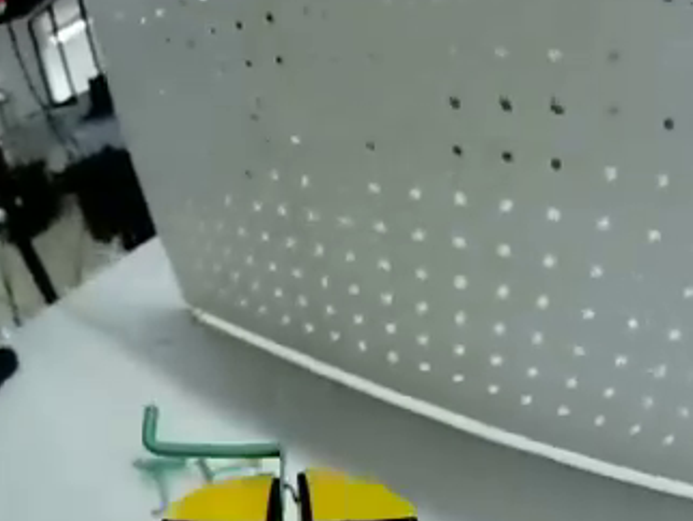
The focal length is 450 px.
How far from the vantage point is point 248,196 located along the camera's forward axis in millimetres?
327

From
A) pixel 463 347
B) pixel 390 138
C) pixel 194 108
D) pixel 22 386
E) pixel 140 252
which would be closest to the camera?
pixel 390 138

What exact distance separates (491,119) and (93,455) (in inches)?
15.21

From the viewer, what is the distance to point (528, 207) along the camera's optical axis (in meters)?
0.209

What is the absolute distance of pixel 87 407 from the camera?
1.219ft

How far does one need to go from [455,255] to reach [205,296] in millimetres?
287

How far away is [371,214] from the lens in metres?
0.270

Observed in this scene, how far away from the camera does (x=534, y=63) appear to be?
0.171 metres

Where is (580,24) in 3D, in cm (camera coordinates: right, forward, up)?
(9.8, 15.1, 9.4)

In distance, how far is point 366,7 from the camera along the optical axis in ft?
0.655

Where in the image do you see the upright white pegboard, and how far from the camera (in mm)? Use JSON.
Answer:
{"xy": [560, 158], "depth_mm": 187}

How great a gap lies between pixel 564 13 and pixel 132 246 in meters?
2.700

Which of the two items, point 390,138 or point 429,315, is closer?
point 390,138

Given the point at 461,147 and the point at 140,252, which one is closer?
the point at 461,147

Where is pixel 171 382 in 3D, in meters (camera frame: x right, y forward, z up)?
(-0.163, 0.398, -0.116)

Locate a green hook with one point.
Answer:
(209, 451)

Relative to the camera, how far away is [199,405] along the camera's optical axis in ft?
1.209

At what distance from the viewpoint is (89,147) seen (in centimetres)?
247.5

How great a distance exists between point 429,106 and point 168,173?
0.829 feet
